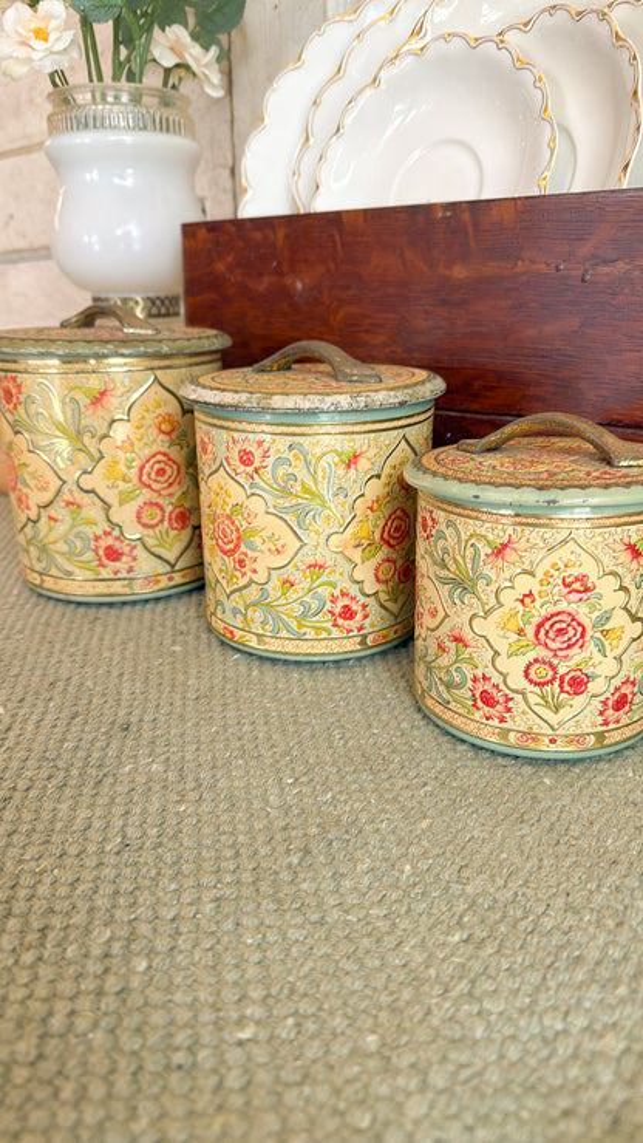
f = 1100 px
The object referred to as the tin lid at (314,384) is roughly 12.3 cm long.
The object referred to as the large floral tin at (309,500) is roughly 14.9 cm long.
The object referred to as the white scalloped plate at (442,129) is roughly 13.4 cm long.
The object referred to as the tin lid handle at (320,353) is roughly 6.1 cm long.
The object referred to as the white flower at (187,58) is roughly 5.8 cm long.
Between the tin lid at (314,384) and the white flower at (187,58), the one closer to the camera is the tin lid.
